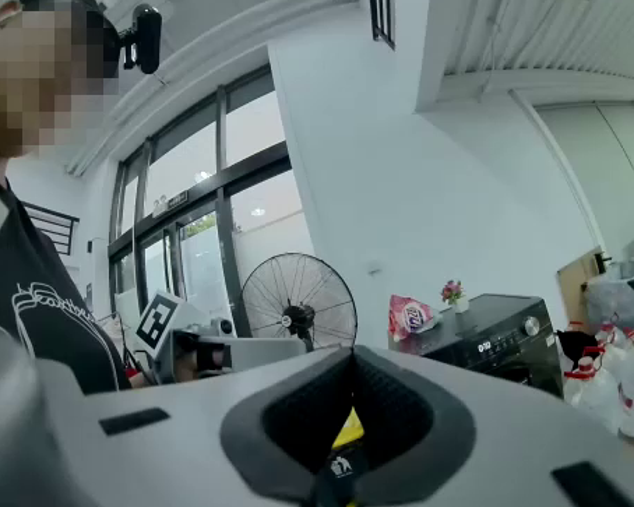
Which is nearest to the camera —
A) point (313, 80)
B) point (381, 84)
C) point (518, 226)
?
point (518, 226)

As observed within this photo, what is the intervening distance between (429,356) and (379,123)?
69.48 inches

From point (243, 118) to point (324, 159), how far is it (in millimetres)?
1673

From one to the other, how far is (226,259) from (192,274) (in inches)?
22.58

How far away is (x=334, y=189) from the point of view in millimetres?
1589

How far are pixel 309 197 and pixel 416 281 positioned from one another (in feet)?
3.359

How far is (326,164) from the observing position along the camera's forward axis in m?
1.645

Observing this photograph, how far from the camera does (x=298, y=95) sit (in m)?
1.870

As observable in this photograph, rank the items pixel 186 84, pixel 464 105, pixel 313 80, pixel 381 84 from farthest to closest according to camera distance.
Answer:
pixel 186 84 → pixel 313 80 → pixel 381 84 → pixel 464 105

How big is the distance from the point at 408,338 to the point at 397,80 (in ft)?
6.869

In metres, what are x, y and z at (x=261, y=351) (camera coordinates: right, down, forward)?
(-0.051, 0.087, 0.181)

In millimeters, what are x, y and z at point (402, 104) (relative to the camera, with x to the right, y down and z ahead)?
(726, -1346, 1529)

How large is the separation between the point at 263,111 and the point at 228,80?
112.7 cm

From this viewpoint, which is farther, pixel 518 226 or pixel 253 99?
pixel 253 99

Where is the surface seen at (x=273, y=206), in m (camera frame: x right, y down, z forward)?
(-0.448, -0.473, 2.103)

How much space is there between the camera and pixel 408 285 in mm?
1333

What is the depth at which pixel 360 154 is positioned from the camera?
5.145 feet

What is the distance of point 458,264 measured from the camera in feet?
4.087

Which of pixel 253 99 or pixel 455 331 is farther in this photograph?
pixel 253 99

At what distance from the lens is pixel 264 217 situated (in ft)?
6.940

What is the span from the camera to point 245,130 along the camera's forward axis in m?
2.417

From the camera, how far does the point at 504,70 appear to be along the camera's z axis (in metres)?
1.165

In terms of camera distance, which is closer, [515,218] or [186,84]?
[515,218]
